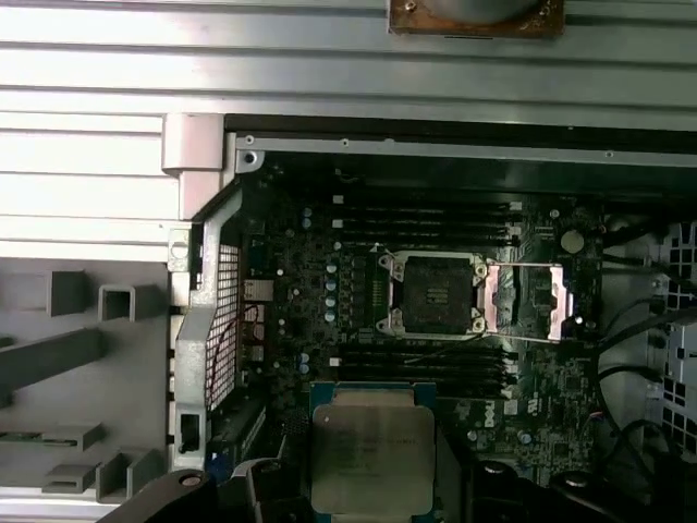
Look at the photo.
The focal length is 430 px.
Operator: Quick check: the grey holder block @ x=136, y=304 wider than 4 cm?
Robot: nope
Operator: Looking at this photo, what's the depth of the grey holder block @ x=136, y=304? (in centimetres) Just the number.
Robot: 35.4
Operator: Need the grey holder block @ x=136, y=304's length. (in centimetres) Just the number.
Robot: 5.5
